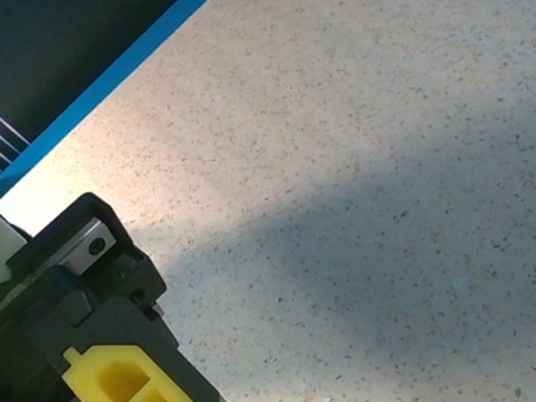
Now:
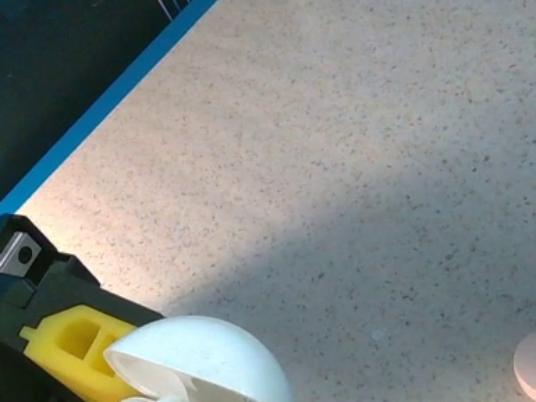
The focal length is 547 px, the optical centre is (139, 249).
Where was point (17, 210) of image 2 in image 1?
[86, 117]
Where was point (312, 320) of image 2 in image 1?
[388, 260]
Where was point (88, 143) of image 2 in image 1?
[165, 48]
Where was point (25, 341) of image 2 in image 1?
moved
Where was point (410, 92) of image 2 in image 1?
out of view
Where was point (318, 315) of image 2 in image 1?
[395, 255]
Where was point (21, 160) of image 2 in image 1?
[94, 62]
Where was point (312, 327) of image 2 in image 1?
[387, 267]
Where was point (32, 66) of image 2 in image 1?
out of view
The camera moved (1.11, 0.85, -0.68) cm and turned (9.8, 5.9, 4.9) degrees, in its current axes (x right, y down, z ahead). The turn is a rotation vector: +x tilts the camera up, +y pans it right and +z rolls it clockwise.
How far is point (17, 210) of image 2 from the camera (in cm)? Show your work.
Match in image 1: (86, 117)
Lens distortion: small
Corrected for the turn = (86, 117) rotated by (-9.8, -5.9, -4.9) degrees = (23, 219)
Parallax in y = 219 − 210 = 9 px, too small to triangulate
Estimated depth ≈ 69.6 cm
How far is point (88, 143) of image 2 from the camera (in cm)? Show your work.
Match in image 1: (165, 48)
Lens distortion: small
Corrected for the turn = (165, 48) rotated by (-9.8, -5.9, -4.9) degrees = (96, 149)
Parallax in x = 96 − 88 = 8 px, too small to triangulate
Estimated depth ≈ 69.0 cm
